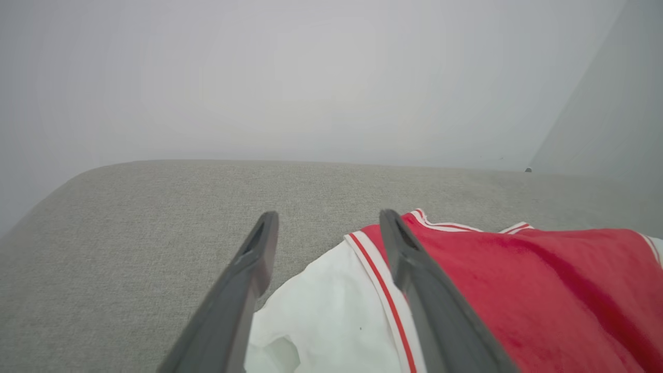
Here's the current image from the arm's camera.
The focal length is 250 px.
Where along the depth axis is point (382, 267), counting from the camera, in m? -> Roughly 0.204 m
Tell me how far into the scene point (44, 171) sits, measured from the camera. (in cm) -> Roughly 50.7 cm
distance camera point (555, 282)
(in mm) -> Roughly 187 mm
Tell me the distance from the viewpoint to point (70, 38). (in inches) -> Roughly 15.3 in
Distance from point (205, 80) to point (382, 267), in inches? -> Roughly 17.7 in
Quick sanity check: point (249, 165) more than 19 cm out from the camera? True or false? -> True
